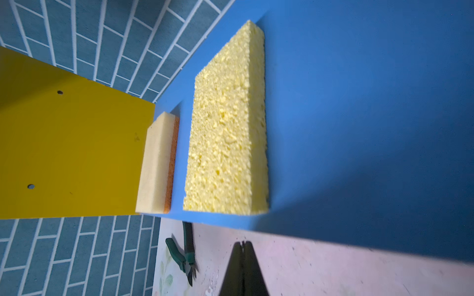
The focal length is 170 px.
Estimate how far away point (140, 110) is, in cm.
31.6
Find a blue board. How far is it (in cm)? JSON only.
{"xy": [369, 75], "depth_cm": 6.8}
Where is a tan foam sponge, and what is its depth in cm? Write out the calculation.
Position in the image: (155, 187)
Edges: (152, 213), (166, 112)
Apparent span = sqrt((166 - 152)^2 + (213 - 112)^2) = 102 px
Physical span ≈ 11.4 cm
Depth = focal length * physical span / apparent span = 170 * 11.4 / 102 = 19.0 cm
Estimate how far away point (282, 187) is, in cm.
9.0
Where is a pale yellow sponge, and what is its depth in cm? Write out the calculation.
Position in the image: (226, 187)
Edges: (225, 212), (240, 29)
Apparent span = sqrt((240 - 225)^2 + (212 - 29)^2) = 184 px
Physical span ≈ 12.0 cm
Depth = focal length * physical span / apparent span = 170 * 12.0 / 184 = 11.1 cm
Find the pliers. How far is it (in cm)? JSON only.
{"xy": [186, 261], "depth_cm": 38.8}
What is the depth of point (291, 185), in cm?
8.7
